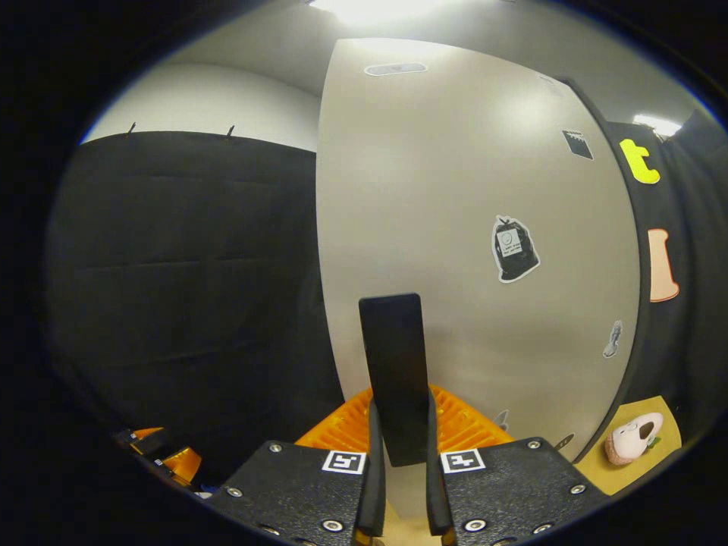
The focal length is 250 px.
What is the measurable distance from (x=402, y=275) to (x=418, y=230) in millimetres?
35

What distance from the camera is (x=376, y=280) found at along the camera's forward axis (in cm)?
16.1

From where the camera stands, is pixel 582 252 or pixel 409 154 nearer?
pixel 582 252

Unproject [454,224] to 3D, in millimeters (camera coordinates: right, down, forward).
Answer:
(57, -36, 144)

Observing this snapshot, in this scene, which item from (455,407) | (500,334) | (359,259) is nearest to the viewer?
(455,407)

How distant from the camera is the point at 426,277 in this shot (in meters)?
0.15

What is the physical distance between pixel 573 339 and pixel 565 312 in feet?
0.08

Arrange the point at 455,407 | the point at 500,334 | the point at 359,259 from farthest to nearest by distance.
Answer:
the point at 359,259 > the point at 500,334 > the point at 455,407

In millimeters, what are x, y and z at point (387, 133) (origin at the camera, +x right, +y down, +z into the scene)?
(13, -123, 161)

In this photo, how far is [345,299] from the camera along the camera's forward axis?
0.547ft

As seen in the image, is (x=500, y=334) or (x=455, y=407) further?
(x=500, y=334)

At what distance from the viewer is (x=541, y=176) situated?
12.0 centimetres

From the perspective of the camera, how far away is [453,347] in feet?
0.47

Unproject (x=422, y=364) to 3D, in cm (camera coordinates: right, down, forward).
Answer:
(2.8, 5.2, 11.0)

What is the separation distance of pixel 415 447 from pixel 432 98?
0.29 metres

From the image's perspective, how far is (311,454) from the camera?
64 mm

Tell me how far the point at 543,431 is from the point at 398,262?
19.5cm

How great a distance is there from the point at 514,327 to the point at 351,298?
0.11 meters

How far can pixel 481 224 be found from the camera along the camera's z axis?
0.454 feet

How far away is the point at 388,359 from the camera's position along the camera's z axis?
0.11 m

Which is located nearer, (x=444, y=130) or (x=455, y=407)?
(x=455, y=407)

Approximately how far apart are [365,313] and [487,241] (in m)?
0.09

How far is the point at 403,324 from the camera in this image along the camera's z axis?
11.2cm
